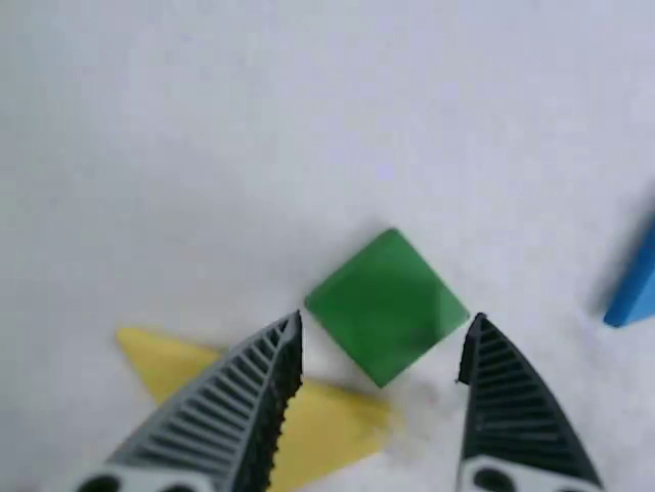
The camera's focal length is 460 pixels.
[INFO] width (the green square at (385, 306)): 3.4 centimeters.
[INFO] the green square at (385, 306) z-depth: 13.4 centimeters.
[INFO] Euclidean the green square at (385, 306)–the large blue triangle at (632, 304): 7.5 centimeters.
